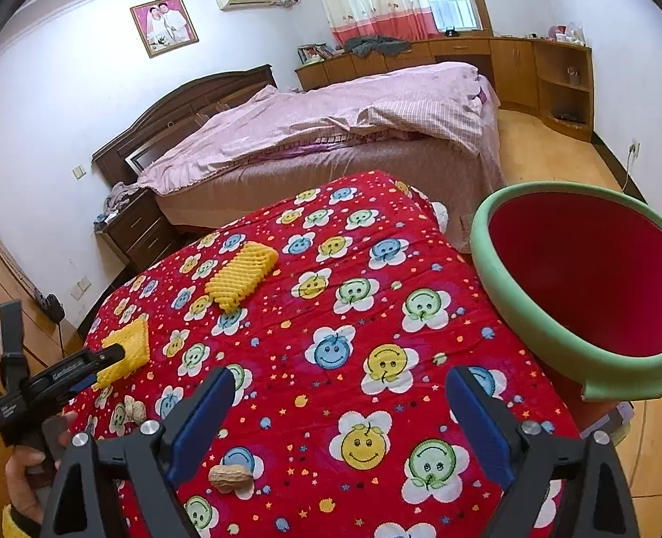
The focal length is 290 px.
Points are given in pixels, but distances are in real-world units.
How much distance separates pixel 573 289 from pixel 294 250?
0.369 meters

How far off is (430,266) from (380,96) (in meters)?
1.156

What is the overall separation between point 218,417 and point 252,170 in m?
1.111

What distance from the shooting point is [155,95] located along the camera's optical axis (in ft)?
5.531

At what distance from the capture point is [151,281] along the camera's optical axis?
0.390 meters

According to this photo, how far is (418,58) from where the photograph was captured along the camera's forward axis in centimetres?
221.7

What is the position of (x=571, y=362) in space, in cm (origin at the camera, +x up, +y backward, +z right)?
(-5.2, -11.7, 14.3)

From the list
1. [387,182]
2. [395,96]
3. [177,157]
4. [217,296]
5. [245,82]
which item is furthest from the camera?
[245,82]

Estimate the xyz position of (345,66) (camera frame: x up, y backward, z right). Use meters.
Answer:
(2.331, -2.651, 0.148)

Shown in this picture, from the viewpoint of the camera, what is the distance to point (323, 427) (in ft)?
0.510

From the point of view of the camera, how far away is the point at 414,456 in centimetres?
12.5

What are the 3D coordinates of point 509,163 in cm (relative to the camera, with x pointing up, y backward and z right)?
(65.1, -136.7, 104.6)

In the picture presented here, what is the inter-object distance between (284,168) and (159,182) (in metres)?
1.133

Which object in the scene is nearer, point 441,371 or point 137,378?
point 441,371

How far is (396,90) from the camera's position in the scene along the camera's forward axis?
110.2 centimetres

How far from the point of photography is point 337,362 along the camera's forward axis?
0.615 ft

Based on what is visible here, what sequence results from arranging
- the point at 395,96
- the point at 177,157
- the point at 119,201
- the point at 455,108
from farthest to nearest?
1. the point at 177,157
2. the point at 119,201
3. the point at 395,96
4. the point at 455,108

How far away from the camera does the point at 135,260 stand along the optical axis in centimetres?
154.2

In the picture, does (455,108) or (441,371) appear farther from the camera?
(455,108)

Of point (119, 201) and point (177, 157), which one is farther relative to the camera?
point (177, 157)

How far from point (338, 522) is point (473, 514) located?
7.2 centimetres

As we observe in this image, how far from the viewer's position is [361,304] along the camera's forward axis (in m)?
0.218

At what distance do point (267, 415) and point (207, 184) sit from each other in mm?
1298
